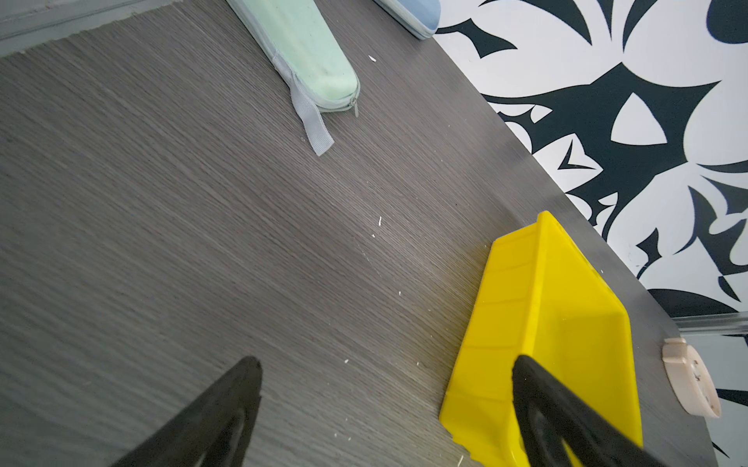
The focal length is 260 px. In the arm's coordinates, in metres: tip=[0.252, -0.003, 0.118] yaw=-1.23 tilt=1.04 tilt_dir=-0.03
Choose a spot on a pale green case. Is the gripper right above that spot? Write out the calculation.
Pale green case: at (286, 25)
Going straight down, the gripper lands at: (290, 373)
Gap right in the picture ≈ -0.055 m
Gap up in the picture ≈ 0.243 m
Picture right, in the arm's axes = (cos(yaw), sin(yaw)) = (cos(-1.23), sin(-1.23)) = (0.334, -0.942)
Picture up, in the arm's axes = (-sin(yaw), cos(yaw)) = (0.942, 0.334)
Move = gap right × picture right + gap up × picture up = -0.055 × (0.334, -0.942) + 0.243 × (0.942, 0.334) = (0.211, 0.133) m
Goal = tip + move = (0.252, -0.003) + (0.211, 0.133) = (0.463, 0.130) m
Distance to move = √(0.211² + 0.133²) = 0.249 m
Lined up (within 0.02 m)? 0.249 ≥ 0.02, so no
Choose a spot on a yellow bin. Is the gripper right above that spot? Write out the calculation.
Yellow bin: at (549, 312)
Going straight down, the gripper lands at: (290, 373)
Gap right in the picture ≈ 0.342 m
Gap up in the picture ≈ 0.066 m
Picture right, in the arm's axes = (cos(yaw), sin(yaw)) = (cos(-1.23), sin(-1.23)) = (0.334, -0.942)
Picture up, in the arm's axes = (-sin(yaw), cos(yaw)) = (0.942, 0.334)
Move = gap right × picture right + gap up × picture up = 0.342 × (0.334, -0.942) + 0.066 × (0.942, 0.334) = (0.176, -0.300) m
Goal = tip + move = (0.252, -0.003) + (0.176, -0.300) = (0.428, -0.303) m
Distance to move = √(0.176² + (-0.300)²) = 0.348 m
Lined up (within 0.02 m)? 0.348 ≥ 0.02, so no
